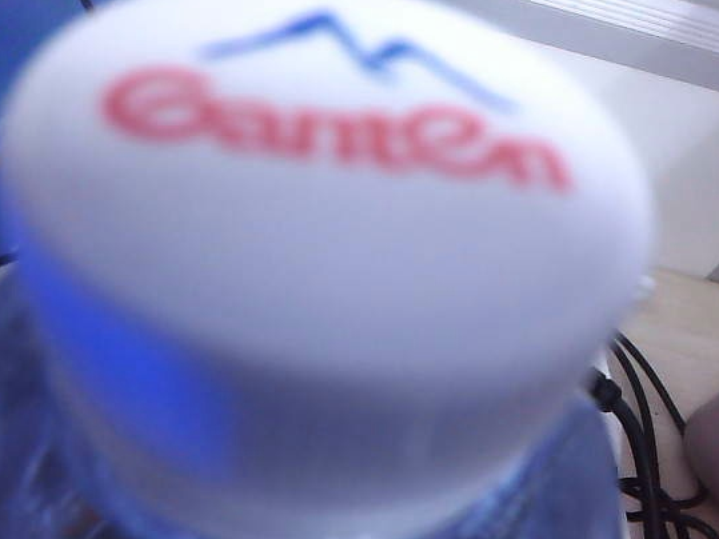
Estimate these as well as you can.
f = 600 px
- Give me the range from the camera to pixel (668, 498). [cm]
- Approx. 28.6 centimeters.
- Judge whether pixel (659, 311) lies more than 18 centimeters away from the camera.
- Yep.
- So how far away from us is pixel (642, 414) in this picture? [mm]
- Approx. 325 millimeters.
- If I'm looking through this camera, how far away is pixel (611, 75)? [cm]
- Approx. 33.6 centimeters.
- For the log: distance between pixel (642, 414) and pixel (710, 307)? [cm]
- Approx. 11.9 centimeters.
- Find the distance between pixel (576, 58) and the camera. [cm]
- Approx. 33.3 centimeters.
